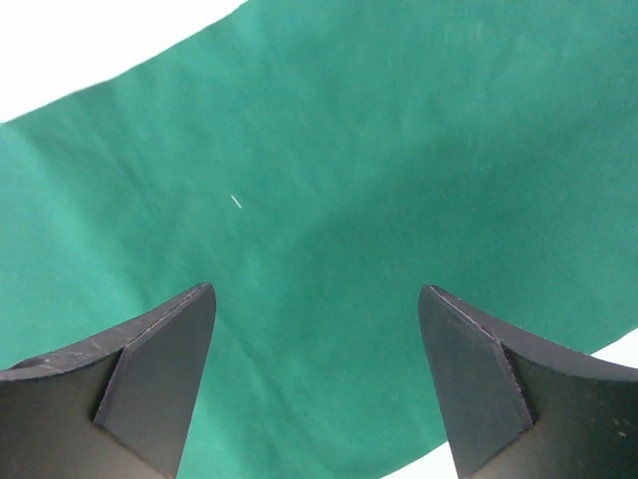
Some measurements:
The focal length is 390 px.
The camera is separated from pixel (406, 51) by 9.1 in.
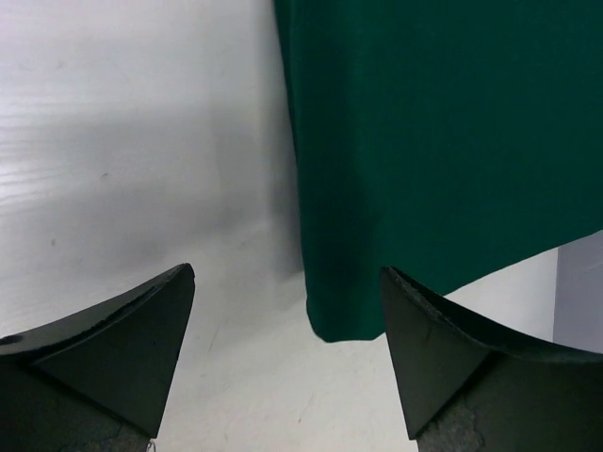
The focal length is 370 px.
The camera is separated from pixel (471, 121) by 8.7 in.
